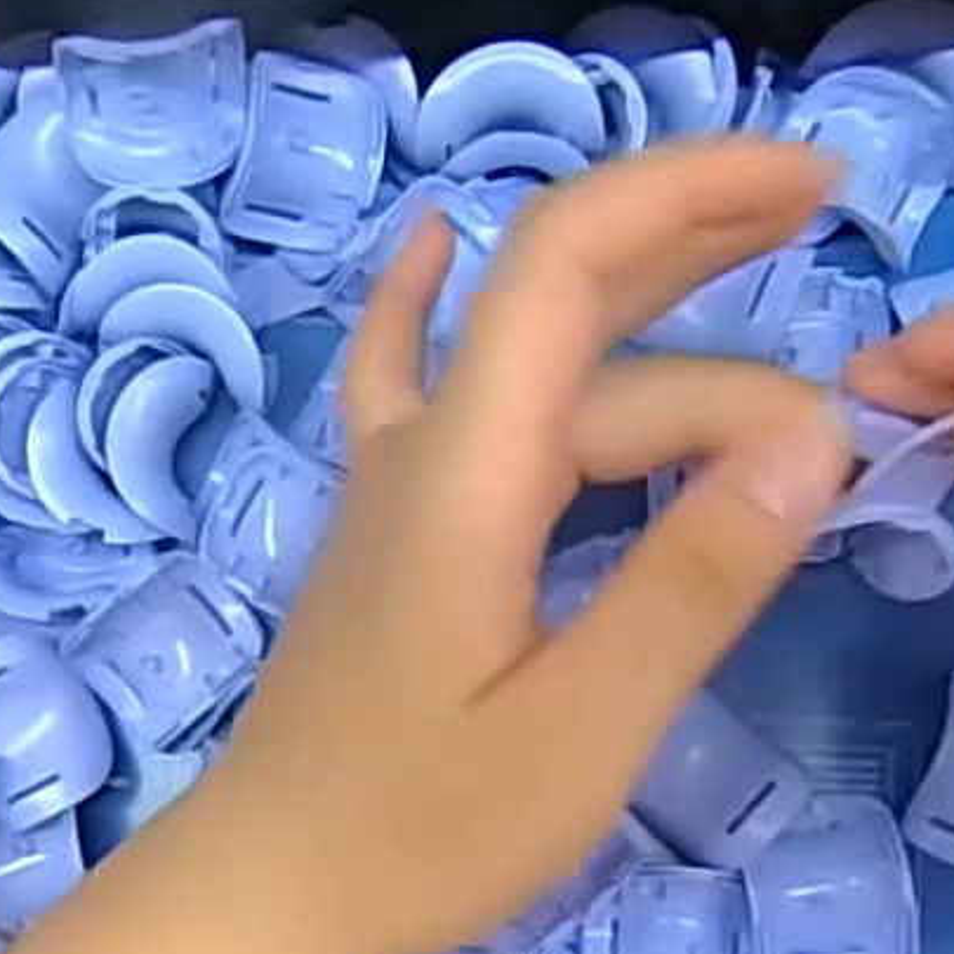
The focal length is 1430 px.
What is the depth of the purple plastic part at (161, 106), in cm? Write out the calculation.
Edges: (55, 70), (248, 71)
True size ≈ 3.9 cm
Apparent size = √((248 - 55)² + (71 - 70)²) = 193 px
Distance = focal length × true size / apparent size = 1430 × 3.9 / 193 = 28.9 cm
